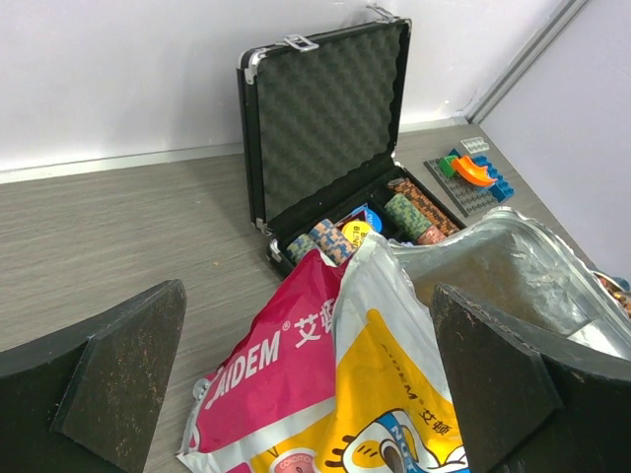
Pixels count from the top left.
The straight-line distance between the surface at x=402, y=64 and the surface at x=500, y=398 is 0.592 meters.
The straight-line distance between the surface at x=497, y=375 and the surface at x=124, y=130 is 0.538 meters.
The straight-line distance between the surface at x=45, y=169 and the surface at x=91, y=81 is 0.124 meters.
